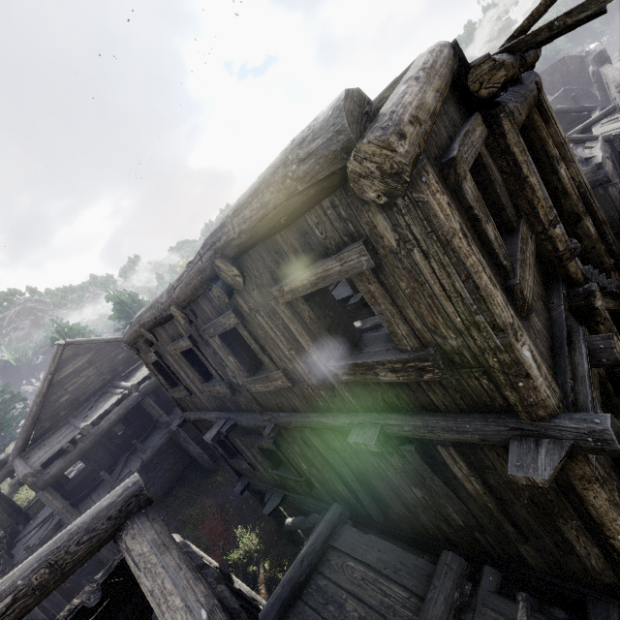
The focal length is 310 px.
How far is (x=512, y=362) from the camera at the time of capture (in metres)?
2.41

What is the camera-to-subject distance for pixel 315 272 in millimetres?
2861

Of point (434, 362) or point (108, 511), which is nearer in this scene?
point (434, 362)

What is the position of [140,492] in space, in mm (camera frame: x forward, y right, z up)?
(3871, -2111, -2280)

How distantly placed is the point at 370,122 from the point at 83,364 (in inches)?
715

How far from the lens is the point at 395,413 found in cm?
364

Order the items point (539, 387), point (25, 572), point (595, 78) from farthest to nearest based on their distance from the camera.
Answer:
point (595, 78), point (25, 572), point (539, 387)

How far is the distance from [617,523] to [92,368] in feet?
61.9

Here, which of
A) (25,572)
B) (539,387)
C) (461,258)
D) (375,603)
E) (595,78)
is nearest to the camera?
(461,258)

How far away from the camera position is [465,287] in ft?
7.38

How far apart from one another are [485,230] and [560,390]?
1.56m

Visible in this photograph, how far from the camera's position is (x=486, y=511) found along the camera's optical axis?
3674 mm

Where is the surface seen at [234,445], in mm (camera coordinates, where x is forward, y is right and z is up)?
(8336, -2019, -3634)

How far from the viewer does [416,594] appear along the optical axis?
4016 millimetres

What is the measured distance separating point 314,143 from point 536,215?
2.86 m

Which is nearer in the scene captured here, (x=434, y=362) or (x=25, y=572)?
(x=434, y=362)

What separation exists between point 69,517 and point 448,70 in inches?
671

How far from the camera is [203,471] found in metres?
15.7

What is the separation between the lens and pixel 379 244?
2453 millimetres

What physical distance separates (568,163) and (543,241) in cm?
465

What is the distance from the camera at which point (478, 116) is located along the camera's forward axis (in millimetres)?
3117

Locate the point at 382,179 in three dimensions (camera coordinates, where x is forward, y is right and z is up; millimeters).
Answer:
(2074, 483, 872)

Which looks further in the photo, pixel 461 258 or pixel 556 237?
pixel 556 237
